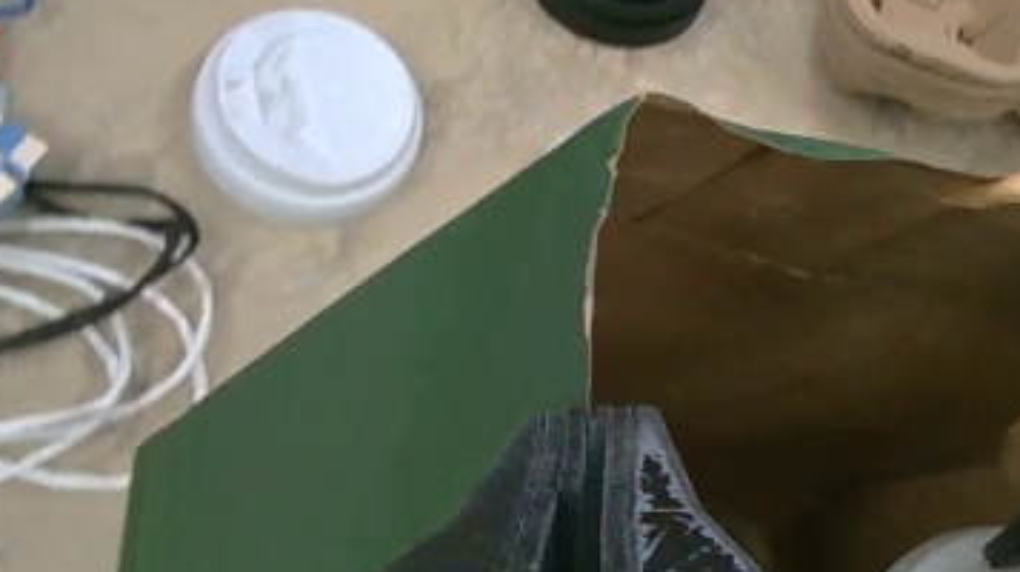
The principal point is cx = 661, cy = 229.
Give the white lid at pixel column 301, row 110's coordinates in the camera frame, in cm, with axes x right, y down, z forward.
(-14.1, -4.6, 48.0)
